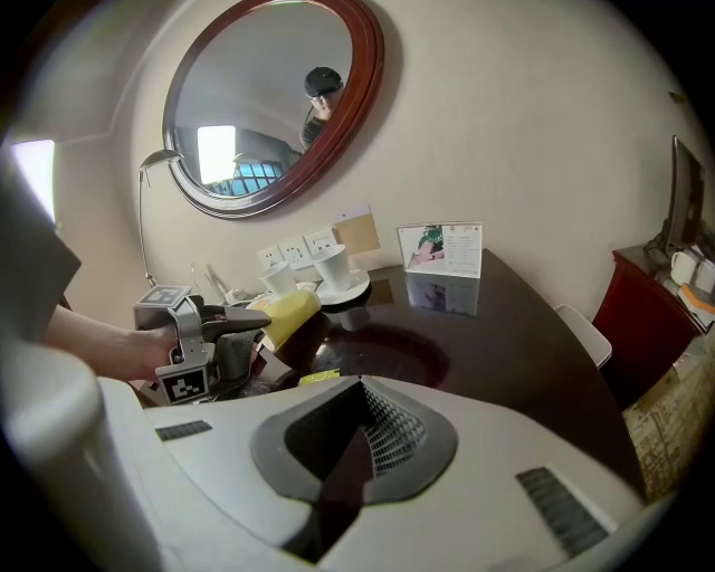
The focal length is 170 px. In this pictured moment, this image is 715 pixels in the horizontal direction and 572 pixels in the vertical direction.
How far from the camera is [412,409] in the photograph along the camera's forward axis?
63mm

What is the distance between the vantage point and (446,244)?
1.010ft

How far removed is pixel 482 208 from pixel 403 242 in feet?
0.737

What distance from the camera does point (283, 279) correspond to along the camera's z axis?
0.384 meters

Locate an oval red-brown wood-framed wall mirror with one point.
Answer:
(275, 107)

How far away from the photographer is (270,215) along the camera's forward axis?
0.433 meters

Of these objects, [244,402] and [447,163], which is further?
[447,163]

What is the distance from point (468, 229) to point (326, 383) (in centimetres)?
32.3

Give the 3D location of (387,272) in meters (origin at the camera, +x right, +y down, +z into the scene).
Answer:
(0.072, -0.043, 0.432)

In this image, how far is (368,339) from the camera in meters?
0.262

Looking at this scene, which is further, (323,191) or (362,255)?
(362,255)

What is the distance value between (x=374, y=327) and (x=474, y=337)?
0.503ft

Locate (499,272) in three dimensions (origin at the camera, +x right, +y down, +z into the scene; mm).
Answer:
(294, -35, 291)

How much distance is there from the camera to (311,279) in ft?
1.730

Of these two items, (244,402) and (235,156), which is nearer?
(244,402)

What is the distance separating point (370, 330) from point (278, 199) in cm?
39.4

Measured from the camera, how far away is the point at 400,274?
0.403 metres

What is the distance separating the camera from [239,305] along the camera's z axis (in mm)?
543
